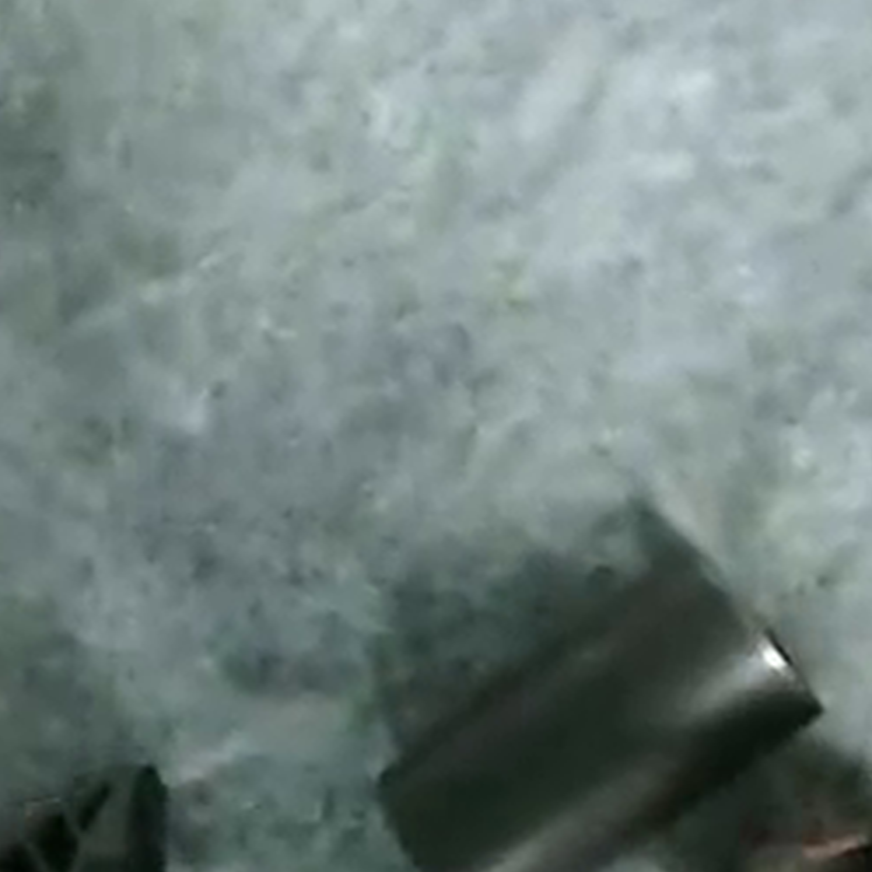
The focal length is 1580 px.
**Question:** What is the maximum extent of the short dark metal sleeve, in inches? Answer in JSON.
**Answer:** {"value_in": 1.3}

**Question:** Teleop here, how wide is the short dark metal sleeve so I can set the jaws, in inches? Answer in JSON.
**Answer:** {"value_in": 0.7}

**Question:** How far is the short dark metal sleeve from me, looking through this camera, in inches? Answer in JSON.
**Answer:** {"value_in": 4.8}

